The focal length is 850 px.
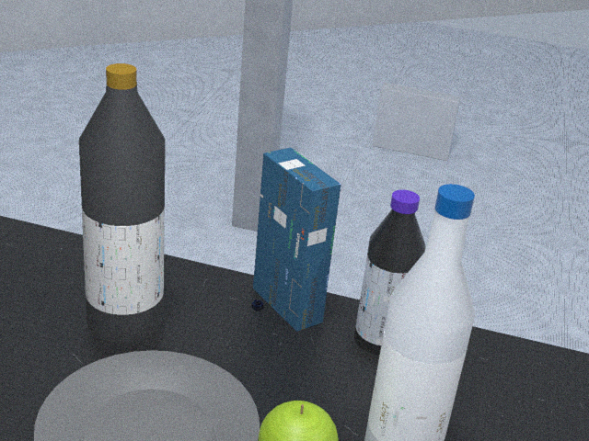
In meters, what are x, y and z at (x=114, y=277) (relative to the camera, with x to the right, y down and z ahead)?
(-0.194, 0.061, 0.916)

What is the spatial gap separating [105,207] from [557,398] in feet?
1.758

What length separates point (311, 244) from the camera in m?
0.949

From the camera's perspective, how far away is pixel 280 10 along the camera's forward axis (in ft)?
8.292

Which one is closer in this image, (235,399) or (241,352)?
(235,399)

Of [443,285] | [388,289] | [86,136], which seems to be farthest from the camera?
[388,289]

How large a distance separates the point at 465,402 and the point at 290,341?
210 millimetres

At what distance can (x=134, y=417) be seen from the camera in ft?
2.816

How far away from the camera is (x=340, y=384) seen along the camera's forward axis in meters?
0.935

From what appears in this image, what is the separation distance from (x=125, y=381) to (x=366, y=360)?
0.272m

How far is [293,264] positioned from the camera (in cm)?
97.9

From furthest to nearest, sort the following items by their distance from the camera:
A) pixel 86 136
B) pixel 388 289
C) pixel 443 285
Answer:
pixel 388 289 → pixel 86 136 → pixel 443 285

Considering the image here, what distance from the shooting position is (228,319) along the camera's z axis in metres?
1.017

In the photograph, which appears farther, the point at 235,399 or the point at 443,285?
the point at 235,399

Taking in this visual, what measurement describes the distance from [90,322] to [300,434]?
0.316m

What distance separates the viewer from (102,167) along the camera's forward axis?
85.0cm

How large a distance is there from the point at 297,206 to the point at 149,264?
174 millimetres

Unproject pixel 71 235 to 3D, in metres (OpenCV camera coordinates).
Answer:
(-0.300, 0.020, 1.143)

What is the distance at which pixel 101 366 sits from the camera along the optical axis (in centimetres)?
90.2

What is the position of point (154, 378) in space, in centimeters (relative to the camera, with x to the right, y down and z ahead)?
(-14.9, 16.8, 90.4)

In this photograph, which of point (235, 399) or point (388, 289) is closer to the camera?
point (235, 399)

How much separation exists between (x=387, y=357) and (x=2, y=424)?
0.387 metres

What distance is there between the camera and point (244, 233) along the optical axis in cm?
291.3
